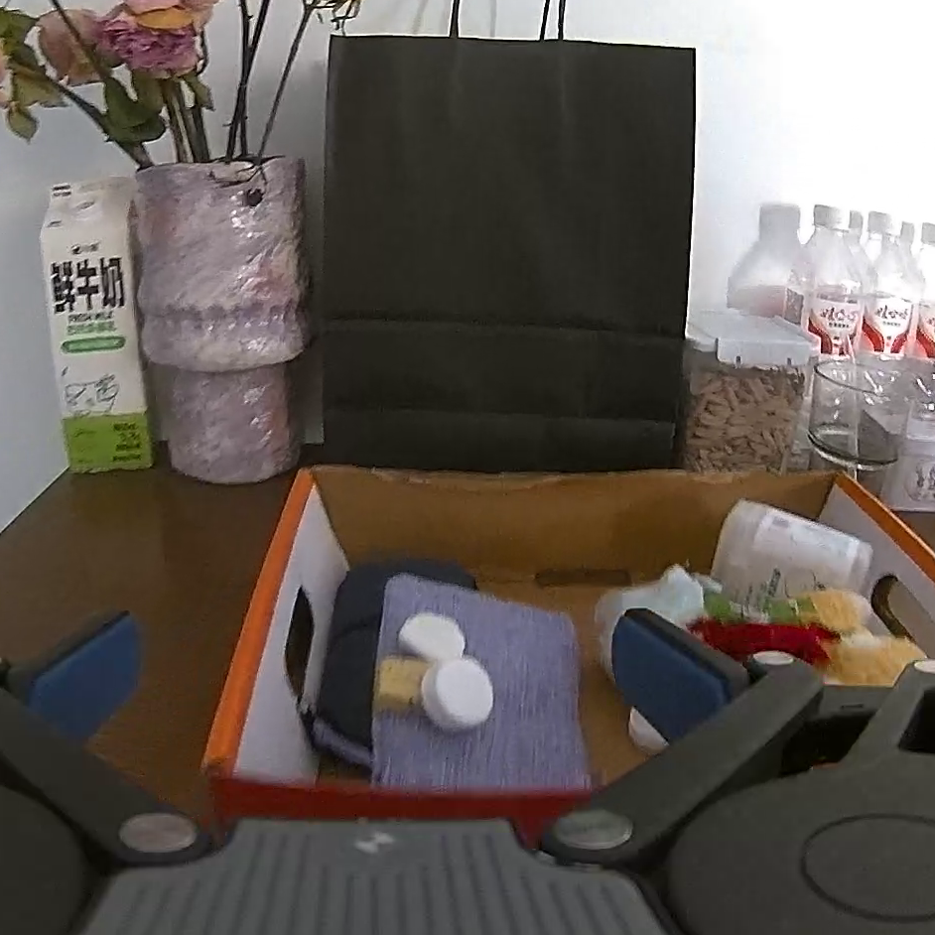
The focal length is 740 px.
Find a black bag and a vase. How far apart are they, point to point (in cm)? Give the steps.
Black bag: pixel (508, 192), depth ≈ 47.4 cm
Vase: pixel (221, 295), depth ≈ 49.6 cm
Difference in the image plane ≈ 20.6 cm
Depth difference = 49.6 − 47.4 = 2.2 cm
Distance = √(difference in the image plane² + depth difference²) = √(20.6² + 2.2²) = 20.7 cm
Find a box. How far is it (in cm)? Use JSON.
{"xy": [88, 259], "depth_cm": 52.5}
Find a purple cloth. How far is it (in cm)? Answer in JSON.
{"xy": [530, 742], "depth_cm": 28.4}
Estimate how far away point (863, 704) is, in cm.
7.8
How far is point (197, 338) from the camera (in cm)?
50.8
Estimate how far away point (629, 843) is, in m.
0.06
